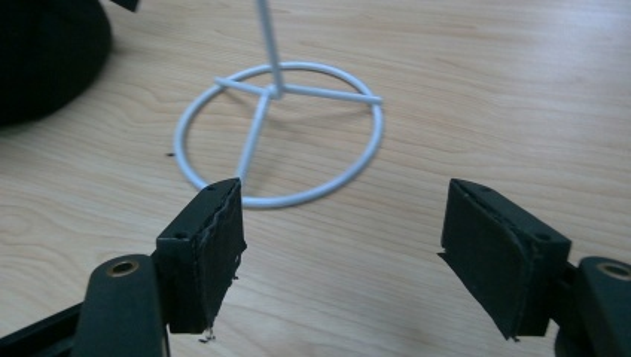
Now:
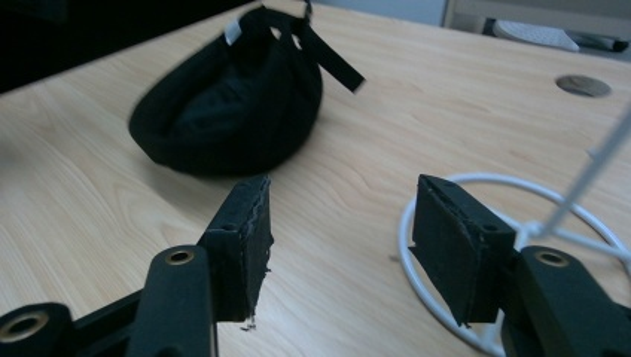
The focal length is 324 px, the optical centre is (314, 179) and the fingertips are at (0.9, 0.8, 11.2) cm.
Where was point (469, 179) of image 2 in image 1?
[255, 72]
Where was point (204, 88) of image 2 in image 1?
out of view
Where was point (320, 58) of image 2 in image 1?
out of view
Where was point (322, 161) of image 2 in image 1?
[114, 89]
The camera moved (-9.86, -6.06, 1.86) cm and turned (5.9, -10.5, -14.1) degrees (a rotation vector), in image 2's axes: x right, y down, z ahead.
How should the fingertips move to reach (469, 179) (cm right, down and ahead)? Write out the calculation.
In image 1: (255, 72)
Lens distortion: small
Without the rotation = (255, 72) rotated by (-5.9, 10.5, 14.1) degrees = (338, 105)
Shift in x = 338 - 469 = -131 px
Pixels from centre = 338 - 314 = 24 px
Depth = (focal length * move right - pixels from centre * move ahead) / shift = (324 * (-9.86) - 24 * 1.86) / (-131) = (-3194.64 - 44.64) / (-131) = -3239.28 / (-131) = 24.7 cm
Right of the camera = (x - centre x) * depth / focal length = (469 - 314) * 24.7 / 324 = 11.8 cm
Down from the camera = (y - centre y) * depth / focal length = (179 - 179) * 24.7 / 324 = 0.0 cm
From the fingertips = (right, down, depth) - fingertips = (11.8, 0.0, 24.7) - (0.9, 0.8, 11.2) = (10.9, -0.8, 13.5) cm
Between the fingers? no
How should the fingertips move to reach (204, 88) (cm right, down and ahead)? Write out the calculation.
In image 1: out of view, so can't triangulate
Estimated depth ≈ 31.3 cm
Right of the camera = (x - centre x) * depth / focal length = (204 - 314) * 31.3 / 324 = -10.6 cm
Down from the camera = (y - centre y) * depth / focal length = (88 - 179) * 31.3 / 324 = -8.8 cm
From the fingertips = (right, down, depth) - fingertips = (-10.6, -8.8, 31.3) - (0.9, 0.8, 11.2) = (-11.5, -9.6, 20.1) cm
Between the fingers? no
